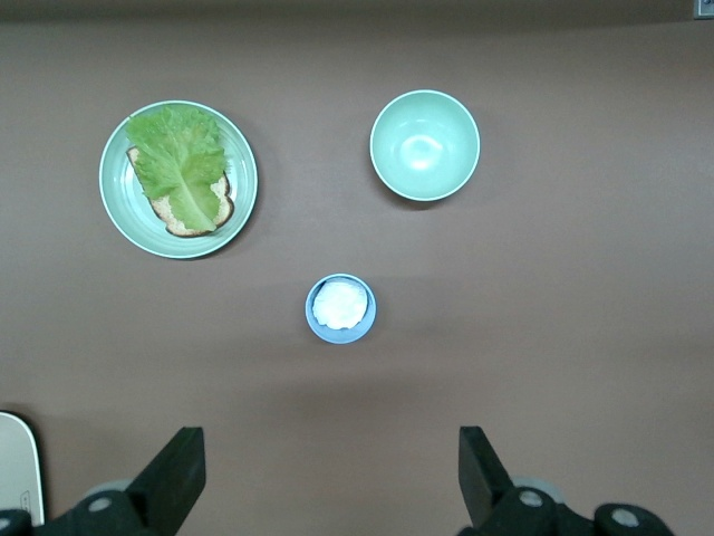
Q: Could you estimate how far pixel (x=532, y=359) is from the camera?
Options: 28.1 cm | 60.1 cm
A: 60.1 cm
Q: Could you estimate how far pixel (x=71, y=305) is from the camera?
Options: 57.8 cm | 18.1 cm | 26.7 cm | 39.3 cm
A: 57.8 cm
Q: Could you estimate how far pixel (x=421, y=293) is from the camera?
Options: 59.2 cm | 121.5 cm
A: 59.2 cm
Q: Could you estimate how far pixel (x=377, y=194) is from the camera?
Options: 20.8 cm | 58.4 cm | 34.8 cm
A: 58.4 cm
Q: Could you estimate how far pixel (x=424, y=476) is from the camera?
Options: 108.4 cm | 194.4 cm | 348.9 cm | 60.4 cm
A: 60.4 cm
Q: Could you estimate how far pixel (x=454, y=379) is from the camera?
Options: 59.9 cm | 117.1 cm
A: 59.9 cm
